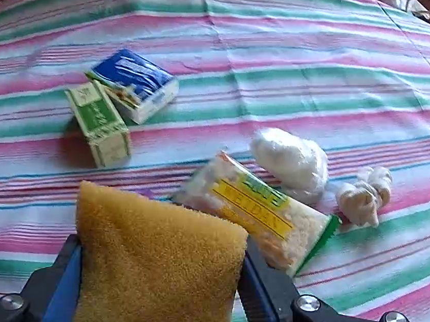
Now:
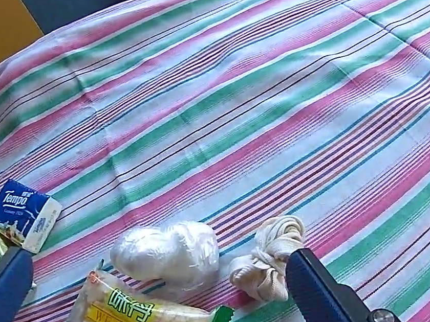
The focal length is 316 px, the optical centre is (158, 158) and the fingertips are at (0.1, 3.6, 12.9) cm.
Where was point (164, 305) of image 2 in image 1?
[292, 198]
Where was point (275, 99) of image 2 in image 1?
[371, 94]
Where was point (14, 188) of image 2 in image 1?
[132, 57]
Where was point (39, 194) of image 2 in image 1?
[163, 72]
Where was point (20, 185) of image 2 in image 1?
[140, 57]
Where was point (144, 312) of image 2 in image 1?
[280, 196]
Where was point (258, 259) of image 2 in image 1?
[365, 188]
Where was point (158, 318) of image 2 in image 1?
[289, 207]
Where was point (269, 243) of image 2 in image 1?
[374, 180]
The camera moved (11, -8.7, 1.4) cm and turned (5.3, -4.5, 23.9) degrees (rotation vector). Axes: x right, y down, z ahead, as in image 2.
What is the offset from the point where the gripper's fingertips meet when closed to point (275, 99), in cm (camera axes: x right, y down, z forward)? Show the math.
In image 1: (371, 94)
Lens distortion: too large to triangulate
Depth ≈ 26.4 cm
Right of the camera ≈ 10.4 cm
Down from the camera ≈ -5.2 cm
From the fingertips = (right, down, depth) - fingertips = (10.4, -5.2, 26.4) - (0.1, 3.6, 12.9) = (10.3, -8.8, 13.5) cm
Is that point where the fingertips would close? no
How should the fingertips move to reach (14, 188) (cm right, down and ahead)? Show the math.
In image 1: (132, 57)
Lens distortion: too large to triangulate
Depth ≈ 28.8 cm
Right of the camera ≈ -14.3 cm
Down from the camera ≈ 3.1 cm
From the fingertips = (right, down, depth) - fingertips = (-14.3, 3.1, 28.8) - (0.1, 3.6, 12.9) = (-14.4, -0.5, 15.9) cm
Is that point where the fingertips would close? no
